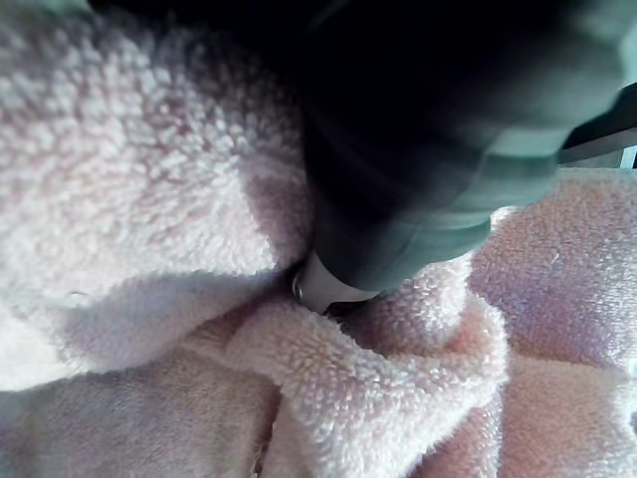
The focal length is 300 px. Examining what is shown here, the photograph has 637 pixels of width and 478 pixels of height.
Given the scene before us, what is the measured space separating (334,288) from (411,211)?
0.024 m

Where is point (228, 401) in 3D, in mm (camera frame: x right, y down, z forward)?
(-29, 45, 88)

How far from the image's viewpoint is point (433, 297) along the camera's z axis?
73mm

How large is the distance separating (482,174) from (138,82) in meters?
0.070

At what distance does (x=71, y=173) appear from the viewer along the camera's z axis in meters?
0.062

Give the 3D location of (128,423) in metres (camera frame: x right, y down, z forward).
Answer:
(-0.059, 0.053, 0.091)

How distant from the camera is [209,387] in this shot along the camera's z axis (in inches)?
3.56

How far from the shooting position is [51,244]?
6.8 centimetres

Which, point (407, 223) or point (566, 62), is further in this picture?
point (407, 223)

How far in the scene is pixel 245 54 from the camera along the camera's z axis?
0.062 meters

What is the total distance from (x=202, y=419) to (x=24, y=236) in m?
0.066

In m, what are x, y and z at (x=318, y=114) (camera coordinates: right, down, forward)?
(-0.002, -0.028, 0.064)

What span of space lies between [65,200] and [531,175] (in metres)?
0.097

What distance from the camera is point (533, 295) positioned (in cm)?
9.7

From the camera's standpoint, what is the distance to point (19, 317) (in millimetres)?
76

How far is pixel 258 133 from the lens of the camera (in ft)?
0.230

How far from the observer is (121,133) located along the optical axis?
0.062m

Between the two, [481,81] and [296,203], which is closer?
[481,81]

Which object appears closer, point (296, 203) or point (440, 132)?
point (440, 132)
